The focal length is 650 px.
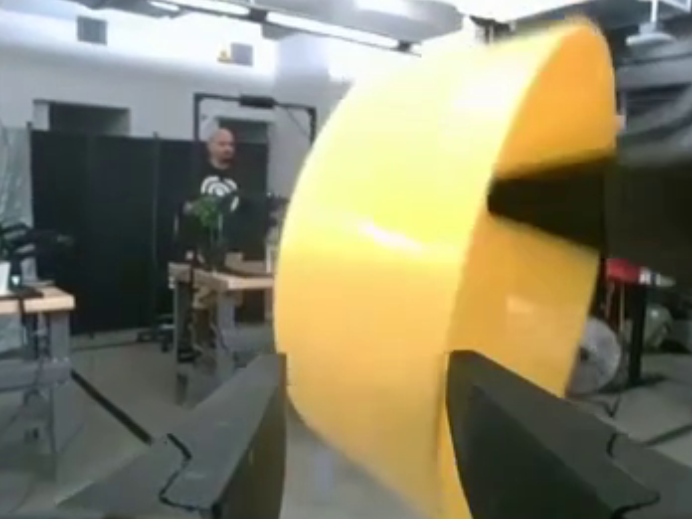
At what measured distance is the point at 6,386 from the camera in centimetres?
223.4

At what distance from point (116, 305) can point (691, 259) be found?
394.5 cm

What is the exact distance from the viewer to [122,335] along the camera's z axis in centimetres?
383.1

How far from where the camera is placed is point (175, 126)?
4151 millimetres

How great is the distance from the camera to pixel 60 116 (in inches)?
151.09

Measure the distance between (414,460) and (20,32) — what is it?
4.322 m

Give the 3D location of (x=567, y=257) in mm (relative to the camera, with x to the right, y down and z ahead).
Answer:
(66, 0, 196)

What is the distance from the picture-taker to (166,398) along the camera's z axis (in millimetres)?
3175

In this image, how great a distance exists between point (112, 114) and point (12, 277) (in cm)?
203.7

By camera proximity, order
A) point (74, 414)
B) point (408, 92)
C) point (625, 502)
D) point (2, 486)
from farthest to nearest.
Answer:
point (74, 414) → point (2, 486) → point (408, 92) → point (625, 502)

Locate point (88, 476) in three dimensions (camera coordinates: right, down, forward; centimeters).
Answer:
(-97.2, 81.8, 235.8)

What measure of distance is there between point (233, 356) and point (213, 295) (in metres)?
0.299

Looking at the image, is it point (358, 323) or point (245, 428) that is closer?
point (245, 428)

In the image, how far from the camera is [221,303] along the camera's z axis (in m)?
2.896

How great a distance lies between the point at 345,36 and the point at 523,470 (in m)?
4.768

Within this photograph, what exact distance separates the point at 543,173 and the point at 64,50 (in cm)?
425.3

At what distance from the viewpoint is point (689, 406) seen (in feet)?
12.702

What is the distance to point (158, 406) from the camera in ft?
10.104

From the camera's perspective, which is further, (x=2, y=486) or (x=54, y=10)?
(x=54, y=10)

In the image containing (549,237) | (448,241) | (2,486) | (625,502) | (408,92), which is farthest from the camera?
(2,486)

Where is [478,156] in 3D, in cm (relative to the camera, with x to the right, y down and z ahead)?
(2.3, -1.8, 11.3)

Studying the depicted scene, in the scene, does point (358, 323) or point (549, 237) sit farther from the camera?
point (549, 237)

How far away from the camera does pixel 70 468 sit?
2.412 m
